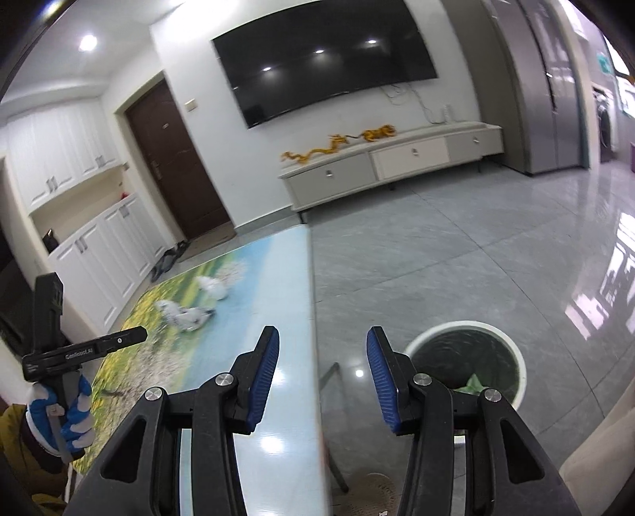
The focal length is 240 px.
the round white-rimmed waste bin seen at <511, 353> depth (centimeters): 33
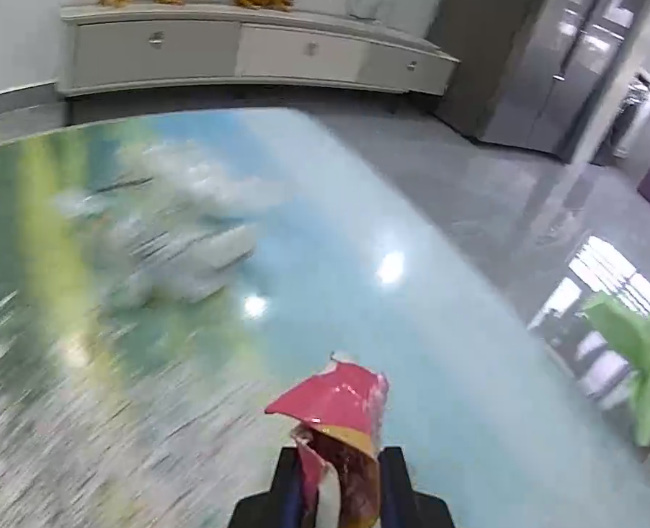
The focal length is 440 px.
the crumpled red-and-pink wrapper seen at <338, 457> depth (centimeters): 11
